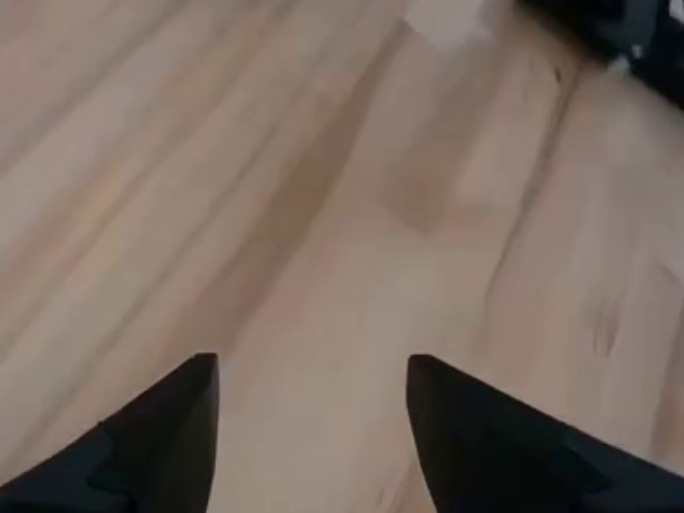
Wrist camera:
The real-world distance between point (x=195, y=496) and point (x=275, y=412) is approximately 202 mm.
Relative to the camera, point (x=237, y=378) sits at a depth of 280 mm.
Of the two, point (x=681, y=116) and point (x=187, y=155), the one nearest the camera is point (x=187, y=155).
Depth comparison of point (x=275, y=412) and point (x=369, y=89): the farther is point (x=369, y=89).
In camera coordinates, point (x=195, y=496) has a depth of 83 mm.
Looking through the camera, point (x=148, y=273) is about 281 mm away.
